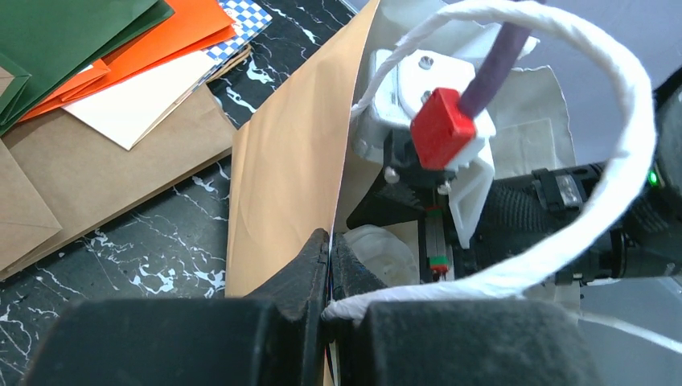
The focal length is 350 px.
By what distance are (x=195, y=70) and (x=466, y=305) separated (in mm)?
441

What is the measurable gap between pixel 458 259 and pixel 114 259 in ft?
1.15

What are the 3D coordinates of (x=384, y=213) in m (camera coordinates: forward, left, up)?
(0.252, -0.036, -0.012)

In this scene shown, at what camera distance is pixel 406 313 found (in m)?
0.03

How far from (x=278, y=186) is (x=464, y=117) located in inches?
4.05

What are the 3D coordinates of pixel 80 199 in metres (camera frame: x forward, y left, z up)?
(0.332, 0.246, -0.003)

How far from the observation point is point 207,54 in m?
0.42

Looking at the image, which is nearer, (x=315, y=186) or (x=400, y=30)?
(x=315, y=186)

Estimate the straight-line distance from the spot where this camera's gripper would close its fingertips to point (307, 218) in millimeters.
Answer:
13

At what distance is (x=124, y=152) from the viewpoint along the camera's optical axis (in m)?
0.36

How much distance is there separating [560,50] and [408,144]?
0.57 m

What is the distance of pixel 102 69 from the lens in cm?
34.7

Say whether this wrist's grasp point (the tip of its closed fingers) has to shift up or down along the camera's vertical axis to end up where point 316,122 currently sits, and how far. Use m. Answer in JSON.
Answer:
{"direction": "up", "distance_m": 0.050}

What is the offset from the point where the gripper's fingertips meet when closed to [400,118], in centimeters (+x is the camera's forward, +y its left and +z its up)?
(-3.1, -2.5, 4.4)

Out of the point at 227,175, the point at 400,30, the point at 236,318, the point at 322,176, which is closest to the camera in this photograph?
the point at 236,318

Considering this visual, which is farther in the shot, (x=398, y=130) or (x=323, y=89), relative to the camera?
(x=323, y=89)

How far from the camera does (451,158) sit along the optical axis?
0.357 ft

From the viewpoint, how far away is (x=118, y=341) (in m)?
0.03

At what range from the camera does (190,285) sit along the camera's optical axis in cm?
37.9

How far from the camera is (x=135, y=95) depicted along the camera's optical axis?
372 millimetres

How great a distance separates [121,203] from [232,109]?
0.19 m

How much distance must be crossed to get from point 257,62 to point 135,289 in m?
0.34

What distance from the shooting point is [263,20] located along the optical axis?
1.578 feet

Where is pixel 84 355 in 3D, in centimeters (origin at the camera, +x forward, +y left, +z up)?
(3.0, 2.2, -1.4)

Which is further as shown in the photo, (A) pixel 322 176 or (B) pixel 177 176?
(B) pixel 177 176

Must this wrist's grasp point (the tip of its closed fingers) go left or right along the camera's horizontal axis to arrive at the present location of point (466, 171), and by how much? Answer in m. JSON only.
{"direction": "right", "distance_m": 0.052}

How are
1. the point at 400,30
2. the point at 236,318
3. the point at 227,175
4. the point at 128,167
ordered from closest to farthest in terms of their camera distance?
the point at 236,318
the point at 400,30
the point at 128,167
the point at 227,175
